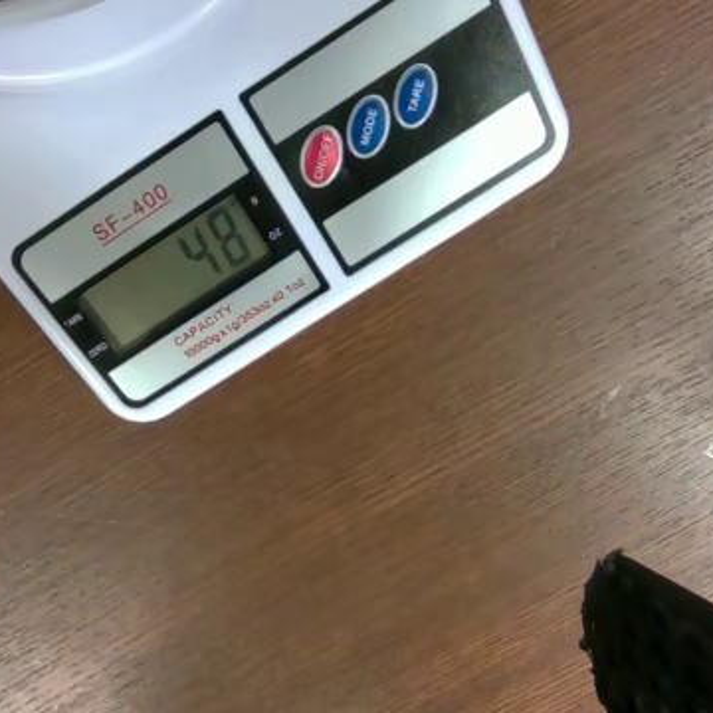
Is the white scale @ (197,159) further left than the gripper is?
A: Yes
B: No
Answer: A
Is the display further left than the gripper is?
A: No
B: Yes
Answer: B
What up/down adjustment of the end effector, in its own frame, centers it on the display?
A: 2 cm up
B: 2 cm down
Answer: A
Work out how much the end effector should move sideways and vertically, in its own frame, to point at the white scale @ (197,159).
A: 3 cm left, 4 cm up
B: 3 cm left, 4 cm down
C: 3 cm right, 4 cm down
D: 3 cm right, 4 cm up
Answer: A
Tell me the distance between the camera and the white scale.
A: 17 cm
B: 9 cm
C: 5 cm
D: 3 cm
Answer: A
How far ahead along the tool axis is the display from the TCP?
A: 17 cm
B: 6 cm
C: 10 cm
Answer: C
